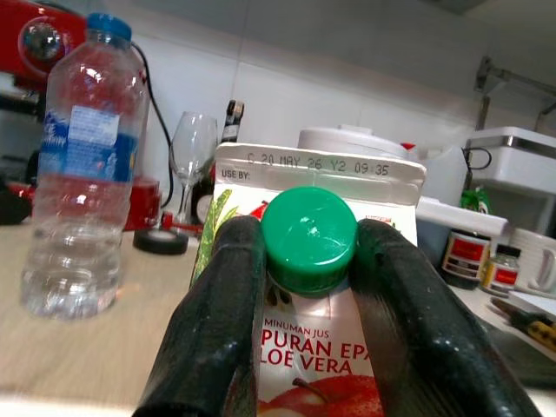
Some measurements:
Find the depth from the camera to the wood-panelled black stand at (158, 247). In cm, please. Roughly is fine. There isn't a wood-panelled black stand in this view.
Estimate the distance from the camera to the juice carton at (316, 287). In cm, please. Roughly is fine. The range from the camera to the juice carton at (316, 287) is 10 cm.
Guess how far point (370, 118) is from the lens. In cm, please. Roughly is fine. Point (370, 118) is at a depth of 82 cm.
